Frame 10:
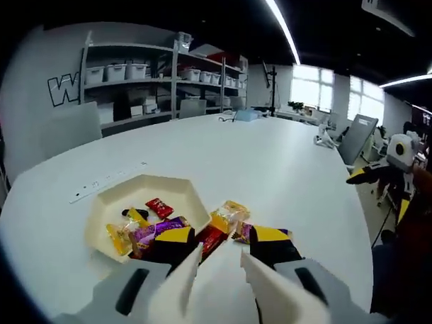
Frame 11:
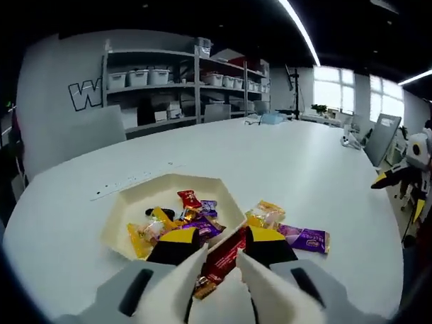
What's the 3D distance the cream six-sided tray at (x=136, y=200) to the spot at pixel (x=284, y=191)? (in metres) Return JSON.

{"value_m": 0.285}

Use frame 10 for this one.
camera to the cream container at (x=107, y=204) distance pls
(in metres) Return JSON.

{"value_m": 0.223}

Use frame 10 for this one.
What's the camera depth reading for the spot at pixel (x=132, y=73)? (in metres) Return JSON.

{"value_m": 1.530}

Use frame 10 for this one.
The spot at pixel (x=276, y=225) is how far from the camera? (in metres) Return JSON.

{"value_m": 0.218}

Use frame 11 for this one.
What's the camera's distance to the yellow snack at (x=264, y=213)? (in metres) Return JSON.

{"value_m": 0.195}

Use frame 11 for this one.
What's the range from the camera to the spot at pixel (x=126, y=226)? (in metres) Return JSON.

{"value_m": 0.186}

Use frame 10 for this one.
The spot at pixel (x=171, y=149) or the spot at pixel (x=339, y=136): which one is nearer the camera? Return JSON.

{"value": "spot at pixel (x=171, y=149)"}

